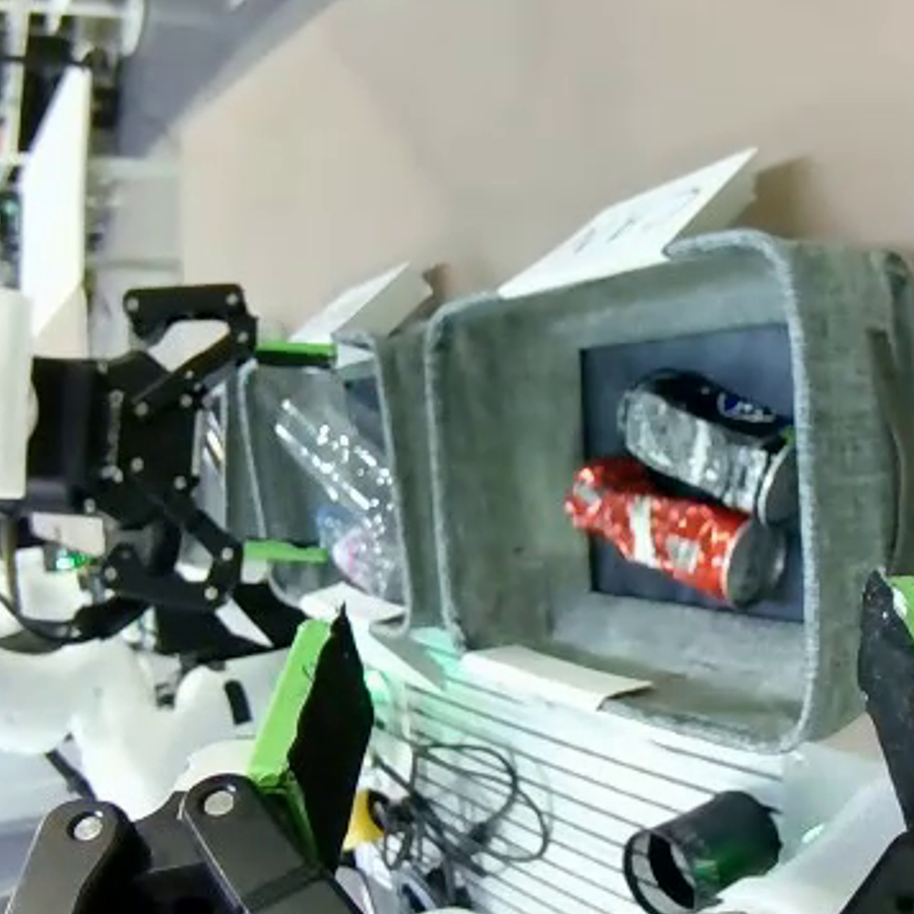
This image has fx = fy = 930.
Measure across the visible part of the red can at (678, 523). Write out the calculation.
Actual size ≈ 4.0 cm
Opposite edges: (657, 567), (691, 500)
Apparent size = √((691 - 657)² + (567 - 500)²) = 75 px
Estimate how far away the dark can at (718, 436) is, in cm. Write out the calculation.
Actual size ≈ 5.2 cm
Opposite edges: (694, 486), (739, 394)
Apparent size = √((739 - 694)² + (486 - 394)²) = 102 px
Distance from the camera = focal length · actual size / apparent size = 930 · 5.2 / 102 = 47.4 cm
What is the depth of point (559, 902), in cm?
74.4
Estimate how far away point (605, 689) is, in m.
0.467
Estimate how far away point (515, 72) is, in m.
0.670
